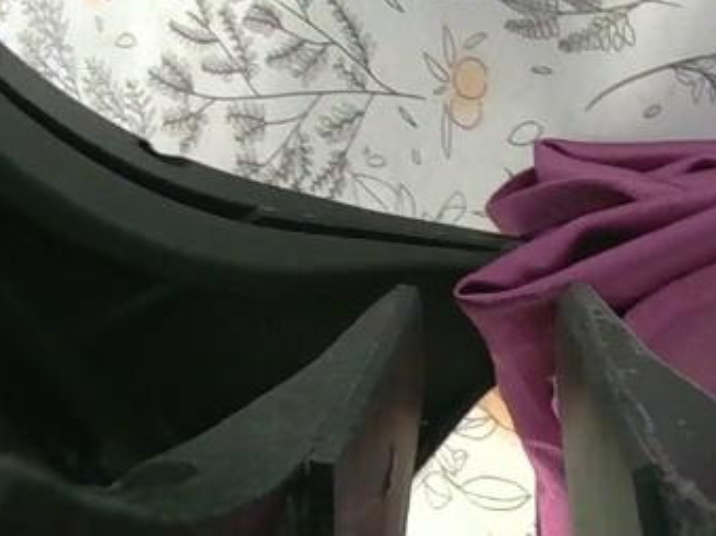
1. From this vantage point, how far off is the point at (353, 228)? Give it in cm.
About 15.4 centimetres.
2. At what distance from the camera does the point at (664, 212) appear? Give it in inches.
It's 5.8 inches away.
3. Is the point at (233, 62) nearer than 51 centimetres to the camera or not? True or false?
true
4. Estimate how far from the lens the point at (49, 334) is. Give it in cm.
About 11.7 centimetres from the camera.
